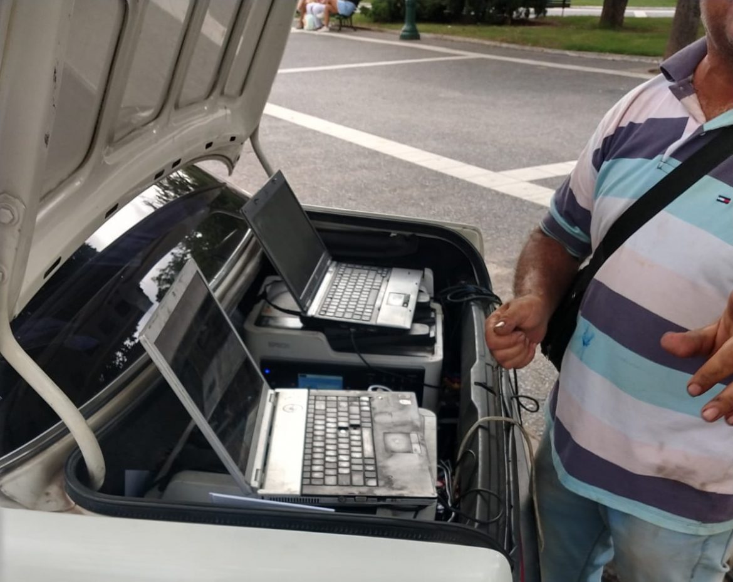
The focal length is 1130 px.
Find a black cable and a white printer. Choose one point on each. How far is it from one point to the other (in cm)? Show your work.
Black cable: at (378, 369), depth ≈ 203.5 cm
White printer: at (346, 349), depth ≈ 206.0 cm
Difference in the image plane ≈ 6.8 cm
Depth difference = 206.0 − 203.5 = 2.5 cm
Straight-line distance = √(difference in the image plane² + depth difference²) = √(6.8² + 2.5²) = 7.2 cm
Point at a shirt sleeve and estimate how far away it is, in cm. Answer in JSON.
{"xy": [583, 185], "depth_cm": 182.0}
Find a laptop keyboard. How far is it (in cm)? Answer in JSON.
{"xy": [339, 442], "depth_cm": 175.3}
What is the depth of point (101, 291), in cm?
182.3
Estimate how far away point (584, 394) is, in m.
1.755
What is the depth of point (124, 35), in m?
1.526
